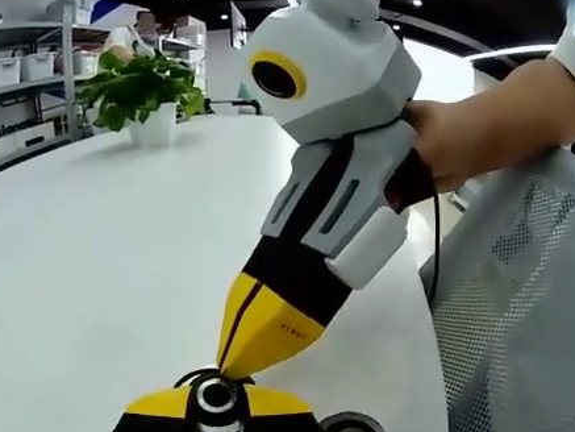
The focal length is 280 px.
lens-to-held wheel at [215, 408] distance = 10.2 centimeters
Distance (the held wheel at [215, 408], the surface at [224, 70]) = 606.1 centimeters
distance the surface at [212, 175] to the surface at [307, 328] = 41.3 centimeters
